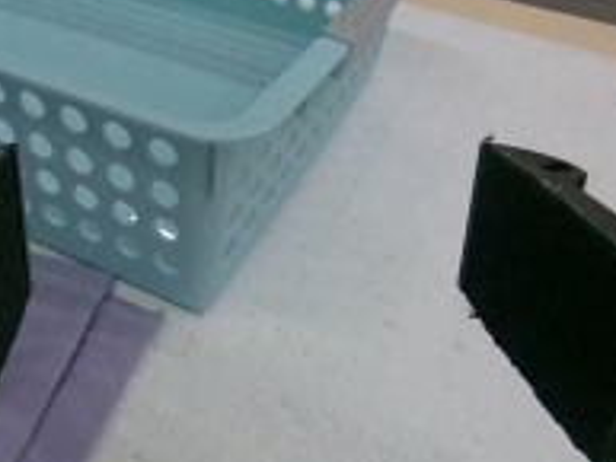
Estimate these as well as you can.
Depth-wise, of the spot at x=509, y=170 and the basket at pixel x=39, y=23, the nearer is the spot at x=509, y=170.
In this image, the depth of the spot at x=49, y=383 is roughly 198 millimetres.
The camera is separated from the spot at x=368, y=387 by 224 millimetres.
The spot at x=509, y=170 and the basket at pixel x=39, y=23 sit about 324 millimetres from each other.
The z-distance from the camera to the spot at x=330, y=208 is 284 millimetres.
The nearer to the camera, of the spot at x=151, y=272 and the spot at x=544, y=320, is the spot at x=544, y=320.
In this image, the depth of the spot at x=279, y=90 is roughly 192 millimetres.
